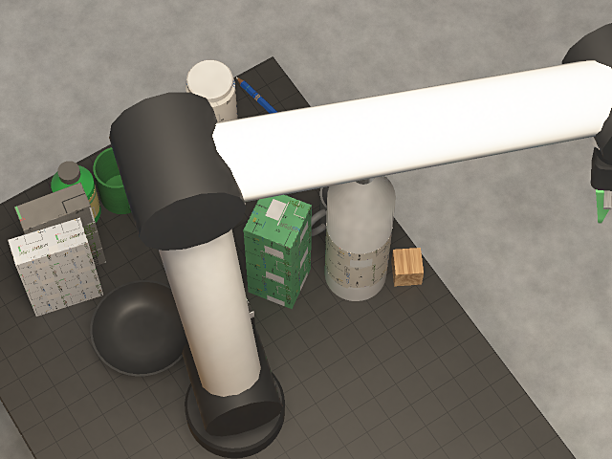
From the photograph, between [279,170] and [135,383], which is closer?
[279,170]

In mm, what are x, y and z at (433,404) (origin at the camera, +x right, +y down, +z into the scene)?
(174, 238, 2031)

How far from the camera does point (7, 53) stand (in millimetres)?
3312

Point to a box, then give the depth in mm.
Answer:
(56, 267), 1978 mm

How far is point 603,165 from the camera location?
1659mm

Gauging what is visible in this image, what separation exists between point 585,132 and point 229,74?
73.9 cm

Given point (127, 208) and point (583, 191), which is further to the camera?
point (583, 191)

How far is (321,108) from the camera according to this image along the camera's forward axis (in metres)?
1.425

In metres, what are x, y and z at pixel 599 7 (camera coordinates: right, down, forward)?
(0.664, -0.504, 3.372)

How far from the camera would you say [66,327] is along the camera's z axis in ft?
6.821

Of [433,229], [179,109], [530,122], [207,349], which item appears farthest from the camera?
[433,229]

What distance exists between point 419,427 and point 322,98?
1371 mm

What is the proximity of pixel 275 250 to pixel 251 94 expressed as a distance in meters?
0.381

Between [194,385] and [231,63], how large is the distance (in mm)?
1514

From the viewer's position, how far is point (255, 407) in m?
1.869

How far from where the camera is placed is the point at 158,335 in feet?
6.791

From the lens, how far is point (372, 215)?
1881 mm

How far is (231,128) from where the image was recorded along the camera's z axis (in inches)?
54.70
